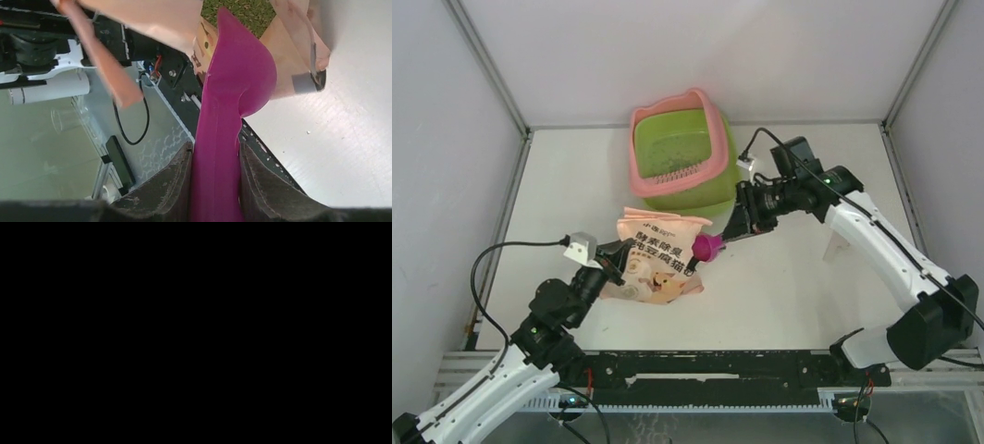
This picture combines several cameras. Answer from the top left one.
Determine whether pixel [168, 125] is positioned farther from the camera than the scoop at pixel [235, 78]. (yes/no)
Yes

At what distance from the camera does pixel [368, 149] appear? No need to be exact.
About 30 cm

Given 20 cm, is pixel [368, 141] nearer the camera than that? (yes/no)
No

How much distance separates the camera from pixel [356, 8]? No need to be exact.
About 29 cm

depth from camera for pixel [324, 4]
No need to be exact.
About 31 cm

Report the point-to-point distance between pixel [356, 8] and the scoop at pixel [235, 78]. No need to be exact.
About 22 cm

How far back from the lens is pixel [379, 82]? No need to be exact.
About 28 cm

